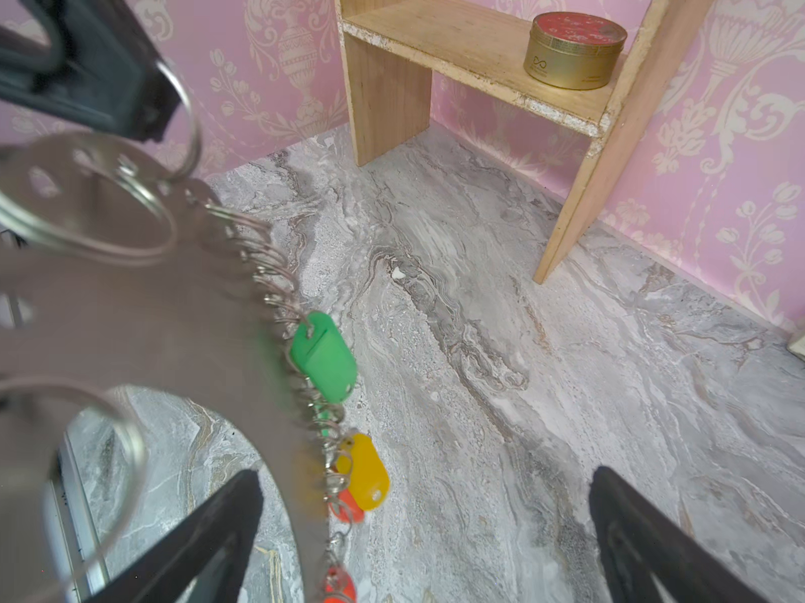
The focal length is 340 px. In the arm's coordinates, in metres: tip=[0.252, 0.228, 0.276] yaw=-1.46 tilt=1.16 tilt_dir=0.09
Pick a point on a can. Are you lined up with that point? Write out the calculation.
Can: at (575, 46)
Going straight down, the gripper lands at: (405, 559)
Gap right in the picture ≈ 0.158 m
Gap up in the picture ≈ 0.369 m
Picture right, in the arm's axes = (cos(yaw), sin(yaw)) = (cos(-1.46), sin(-1.46)) = (0.111, -0.994)
Picture up, in the arm's axes = (-sin(yaw), cos(yaw)) = (0.994, 0.111)
Move = gap right × picture right + gap up × picture up = 0.158 × (0.111, -0.994) + 0.369 × (0.994, 0.111) = (0.384, -0.116) m
New position = tip + move = (0.252, 0.228) + (0.384, -0.116) = (0.636, 0.112) m
Distance to move = √(0.384² + (-0.116)²) = 0.401 m
Lined up (within 0.02 m)? 0.401 ≥ 0.02, so no
